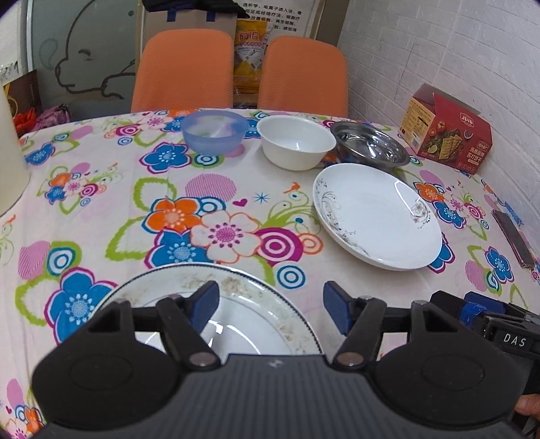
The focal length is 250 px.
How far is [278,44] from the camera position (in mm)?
773

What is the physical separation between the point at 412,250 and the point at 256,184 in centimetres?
21.9

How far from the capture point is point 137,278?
169 millimetres

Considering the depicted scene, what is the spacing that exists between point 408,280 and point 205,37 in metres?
0.926

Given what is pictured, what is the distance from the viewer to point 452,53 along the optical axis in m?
0.519

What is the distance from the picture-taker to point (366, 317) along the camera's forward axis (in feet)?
0.277

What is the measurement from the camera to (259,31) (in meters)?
1.007

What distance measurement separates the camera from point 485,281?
278 mm

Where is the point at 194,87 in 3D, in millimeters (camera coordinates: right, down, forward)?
(-295, -478, 753)

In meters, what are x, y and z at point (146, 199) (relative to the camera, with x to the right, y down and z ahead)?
(-0.159, -0.030, 0.273)

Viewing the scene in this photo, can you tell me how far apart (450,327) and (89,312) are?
0.254 meters

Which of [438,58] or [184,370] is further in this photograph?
[438,58]

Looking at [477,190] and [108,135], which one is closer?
[108,135]

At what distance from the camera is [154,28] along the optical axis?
29.78 inches

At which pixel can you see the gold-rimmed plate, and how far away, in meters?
(250,297), 0.192 meters

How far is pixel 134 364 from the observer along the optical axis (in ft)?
0.166

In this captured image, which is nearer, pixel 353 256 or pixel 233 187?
pixel 353 256

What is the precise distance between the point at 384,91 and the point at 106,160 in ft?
3.370
